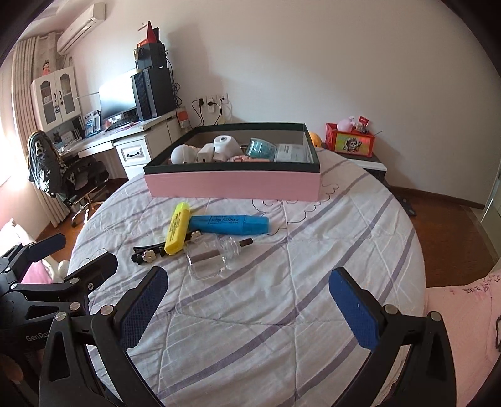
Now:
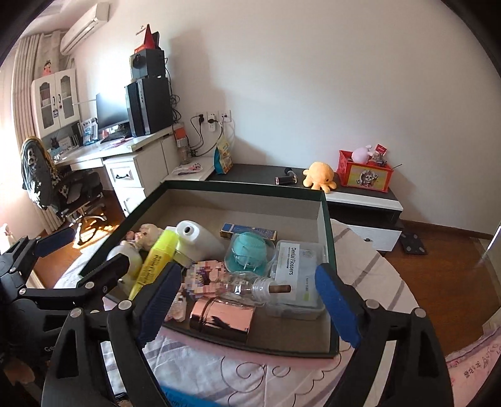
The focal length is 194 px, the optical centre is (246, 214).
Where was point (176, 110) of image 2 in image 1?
[177, 96]
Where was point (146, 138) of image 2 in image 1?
[153, 120]
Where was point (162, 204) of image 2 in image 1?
[194, 142]
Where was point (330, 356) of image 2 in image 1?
[315, 167]
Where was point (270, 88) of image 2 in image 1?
[261, 72]
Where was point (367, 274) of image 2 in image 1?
[339, 165]
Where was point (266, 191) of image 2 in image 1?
[267, 126]
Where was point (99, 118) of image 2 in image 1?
[101, 110]
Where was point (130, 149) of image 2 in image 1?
[141, 129]
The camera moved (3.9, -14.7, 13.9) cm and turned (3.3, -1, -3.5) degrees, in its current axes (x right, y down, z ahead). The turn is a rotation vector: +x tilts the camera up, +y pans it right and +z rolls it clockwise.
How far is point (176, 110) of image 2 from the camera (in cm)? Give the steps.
Match in image 1: (177, 96)
Lens distortion: too large to triangulate
Estimated depth ≈ 121.4 cm
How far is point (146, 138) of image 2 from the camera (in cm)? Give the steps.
Match in image 1: (153, 120)
Lens distortion: too large to triangulate
Estimated depth ≈ 93.5 cm
